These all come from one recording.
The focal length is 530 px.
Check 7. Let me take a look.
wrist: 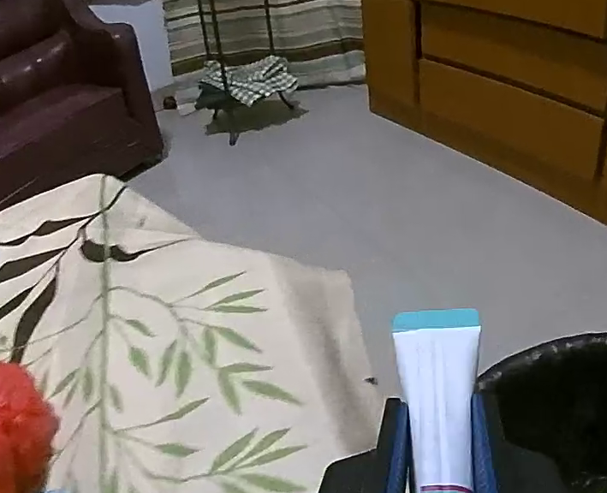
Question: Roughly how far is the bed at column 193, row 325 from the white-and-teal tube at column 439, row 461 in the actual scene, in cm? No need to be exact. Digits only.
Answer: 17

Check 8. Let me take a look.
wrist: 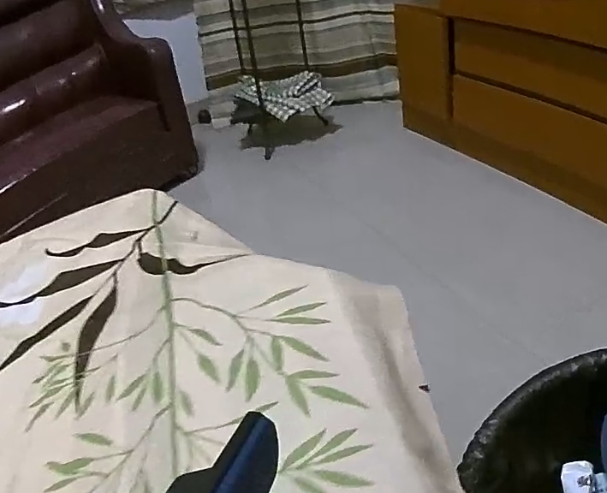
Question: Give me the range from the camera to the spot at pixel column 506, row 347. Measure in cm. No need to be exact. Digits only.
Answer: 97

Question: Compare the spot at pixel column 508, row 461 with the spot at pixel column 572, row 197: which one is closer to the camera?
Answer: spot at pixel column 508, row 461

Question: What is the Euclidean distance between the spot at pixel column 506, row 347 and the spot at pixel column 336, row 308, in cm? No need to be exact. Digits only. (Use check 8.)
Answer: 81

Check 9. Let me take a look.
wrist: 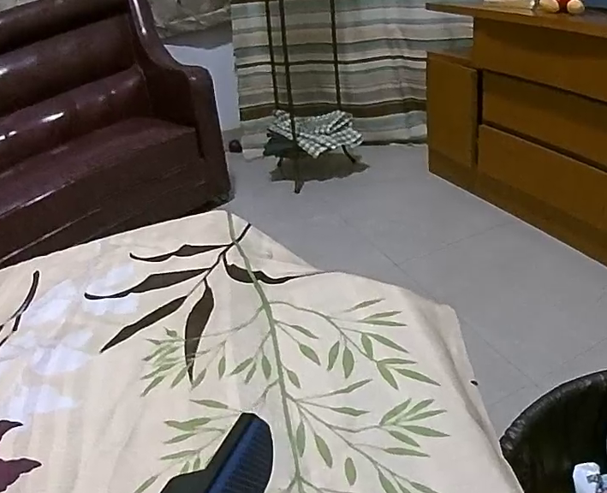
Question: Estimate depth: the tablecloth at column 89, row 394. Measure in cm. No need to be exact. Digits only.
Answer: 32

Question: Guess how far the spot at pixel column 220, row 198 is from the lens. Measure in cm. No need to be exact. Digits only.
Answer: 208

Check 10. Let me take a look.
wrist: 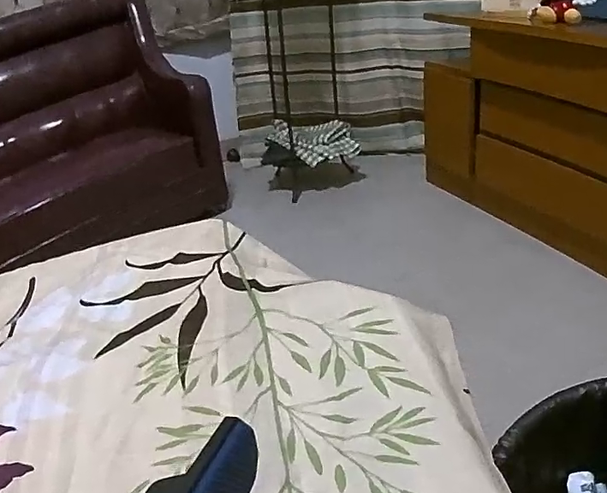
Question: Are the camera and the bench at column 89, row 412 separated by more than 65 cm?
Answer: no

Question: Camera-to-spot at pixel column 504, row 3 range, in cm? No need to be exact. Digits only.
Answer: 147

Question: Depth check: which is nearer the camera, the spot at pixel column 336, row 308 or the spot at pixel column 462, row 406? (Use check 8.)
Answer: spot at pixel column 336, row 308

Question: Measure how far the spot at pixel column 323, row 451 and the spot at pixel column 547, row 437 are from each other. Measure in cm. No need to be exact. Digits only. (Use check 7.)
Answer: 25

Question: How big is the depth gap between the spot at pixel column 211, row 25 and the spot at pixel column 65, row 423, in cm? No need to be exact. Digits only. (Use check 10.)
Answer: 201

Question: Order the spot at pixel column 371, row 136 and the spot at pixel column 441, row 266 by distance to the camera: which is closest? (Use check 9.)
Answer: spot at pixel column 441, row 266

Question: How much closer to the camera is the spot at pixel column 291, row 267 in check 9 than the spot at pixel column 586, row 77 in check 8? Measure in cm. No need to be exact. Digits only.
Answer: 62

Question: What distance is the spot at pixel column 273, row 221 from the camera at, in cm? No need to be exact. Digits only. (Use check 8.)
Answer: 158

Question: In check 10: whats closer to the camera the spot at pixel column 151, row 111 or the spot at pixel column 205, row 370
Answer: spot at pixel column 205, row 370

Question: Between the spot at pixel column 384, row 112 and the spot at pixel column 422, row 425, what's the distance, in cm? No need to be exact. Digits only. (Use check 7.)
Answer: 185

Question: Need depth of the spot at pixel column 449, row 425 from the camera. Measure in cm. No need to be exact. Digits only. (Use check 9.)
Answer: 25

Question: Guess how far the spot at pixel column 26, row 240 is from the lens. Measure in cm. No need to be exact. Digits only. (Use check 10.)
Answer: 155

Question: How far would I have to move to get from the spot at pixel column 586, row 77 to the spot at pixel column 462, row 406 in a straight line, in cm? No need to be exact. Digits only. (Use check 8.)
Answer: 83

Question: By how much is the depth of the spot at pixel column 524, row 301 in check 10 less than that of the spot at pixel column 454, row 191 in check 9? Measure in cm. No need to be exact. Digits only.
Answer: 59

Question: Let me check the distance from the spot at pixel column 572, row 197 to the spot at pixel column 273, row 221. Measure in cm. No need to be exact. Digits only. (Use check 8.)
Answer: 87

